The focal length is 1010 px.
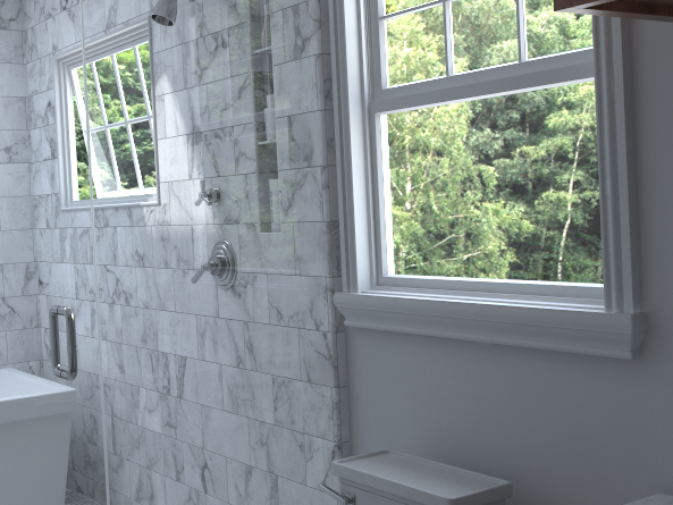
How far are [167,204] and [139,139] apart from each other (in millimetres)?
751

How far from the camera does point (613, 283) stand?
2.16 m

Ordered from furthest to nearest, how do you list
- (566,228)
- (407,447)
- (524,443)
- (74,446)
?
(566,228) → (74,446) → (407,447) → (524,443)

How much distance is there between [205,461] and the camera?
5.47 m

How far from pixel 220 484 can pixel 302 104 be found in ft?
7.79

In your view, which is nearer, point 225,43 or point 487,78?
point 487,78

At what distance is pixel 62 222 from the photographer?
6485 mm

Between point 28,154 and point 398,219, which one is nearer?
point 28,154

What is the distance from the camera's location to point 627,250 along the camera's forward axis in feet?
6.98

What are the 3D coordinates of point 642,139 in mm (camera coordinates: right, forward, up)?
(626, 2108, 233)

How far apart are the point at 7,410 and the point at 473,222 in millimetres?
9983

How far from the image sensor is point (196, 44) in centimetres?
650

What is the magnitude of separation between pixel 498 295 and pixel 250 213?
11.7 ft

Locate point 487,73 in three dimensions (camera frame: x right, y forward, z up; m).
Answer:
(0.38, 2.53, 0.45)

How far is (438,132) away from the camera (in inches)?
585

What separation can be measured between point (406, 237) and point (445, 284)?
40.1 ft

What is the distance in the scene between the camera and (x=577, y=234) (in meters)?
14.0

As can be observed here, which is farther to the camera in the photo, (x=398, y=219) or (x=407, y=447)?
(x=398, y=219)

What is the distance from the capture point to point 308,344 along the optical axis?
5.62 m

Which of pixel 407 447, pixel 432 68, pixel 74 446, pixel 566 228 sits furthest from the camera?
pixel 432 68

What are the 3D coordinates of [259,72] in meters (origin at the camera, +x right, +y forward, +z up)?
(-0.50, 6.42, 1.16)

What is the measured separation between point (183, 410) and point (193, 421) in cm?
9

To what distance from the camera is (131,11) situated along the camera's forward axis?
6742mm
